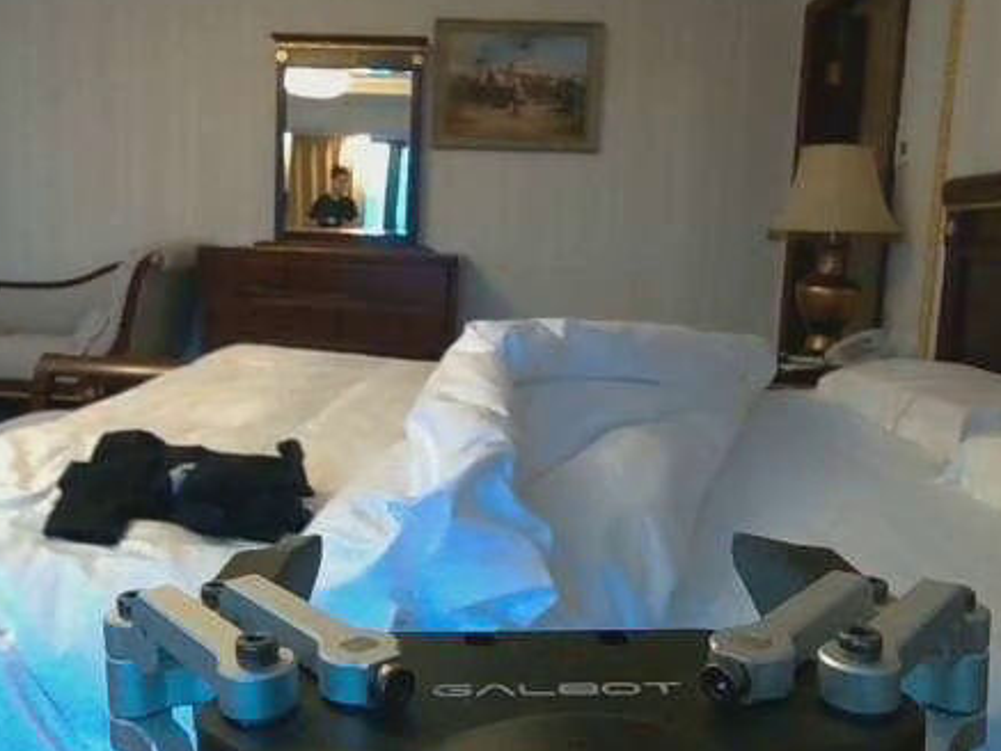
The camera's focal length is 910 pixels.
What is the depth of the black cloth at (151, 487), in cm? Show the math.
Actual size ≈ 29.0 cm
Edges: (60, 487), (308, 487)
Size in pixels = 308 − 60 = 248 px
Depth = focal length × actual size / size in pixels = 910 × 29.0 / 248 = 106.4 cm
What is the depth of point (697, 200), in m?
4.258
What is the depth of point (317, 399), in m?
1.798
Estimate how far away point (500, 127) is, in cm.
424.5
